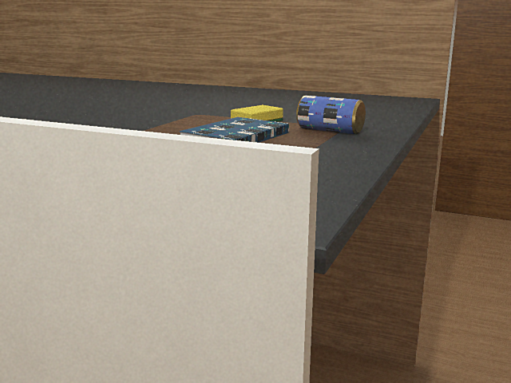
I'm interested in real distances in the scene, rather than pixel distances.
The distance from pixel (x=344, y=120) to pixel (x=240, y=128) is 7.8 inches.
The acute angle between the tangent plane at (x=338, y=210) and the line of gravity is 90°.
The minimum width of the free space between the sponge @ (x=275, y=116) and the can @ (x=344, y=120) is 2.8 inches.
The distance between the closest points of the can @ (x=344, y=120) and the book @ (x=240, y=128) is 1.1 inches.
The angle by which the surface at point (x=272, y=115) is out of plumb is 0°.
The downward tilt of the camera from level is 18°.
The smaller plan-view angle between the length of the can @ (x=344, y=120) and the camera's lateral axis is 30°.
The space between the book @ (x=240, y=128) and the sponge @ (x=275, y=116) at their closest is 0.3 inches.
